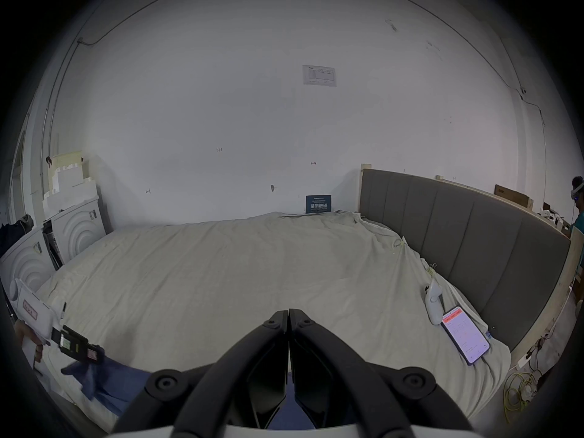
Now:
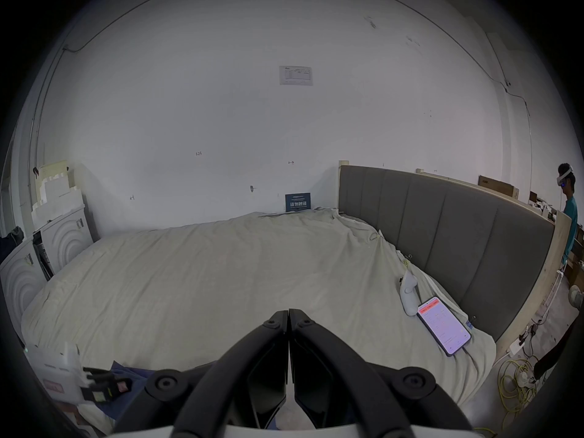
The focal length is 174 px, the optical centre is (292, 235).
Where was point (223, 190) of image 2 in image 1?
[243, 188]
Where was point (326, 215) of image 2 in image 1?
[348, 218]
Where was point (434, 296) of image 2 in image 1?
[457, 306]
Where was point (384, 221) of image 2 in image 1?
[408, 228]
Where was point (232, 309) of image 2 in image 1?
[257, 312]
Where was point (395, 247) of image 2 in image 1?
[420, 255]
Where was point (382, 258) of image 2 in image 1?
[407, 266]
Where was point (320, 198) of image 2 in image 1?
[340, 201]
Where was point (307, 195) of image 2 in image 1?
[328, 197]
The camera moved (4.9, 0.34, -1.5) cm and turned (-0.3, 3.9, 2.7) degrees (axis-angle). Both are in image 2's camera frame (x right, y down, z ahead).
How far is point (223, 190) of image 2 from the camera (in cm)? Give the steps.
Same point in image 1: (243, 188)
Lens distortion: small
Corrected for the turn = (243, 188) rotated by (0.3, -3.9, -2.7) degrees = (228, 189)
Parallax in x = 228 - 223 = 5 px, too small to triangulate
Depth ~ 109.1 cm
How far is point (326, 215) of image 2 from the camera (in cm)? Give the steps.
Same point in image 1: (348, 218)
Lens distortion: small
Corrected for the turn = (348, 218) rotated by (0.3, -3.9, -2.7) degrees = (334, 215)
Parallax in x = 334 - 326 = 8 px, too small to triangulate
Depth ~ 100.2 cm
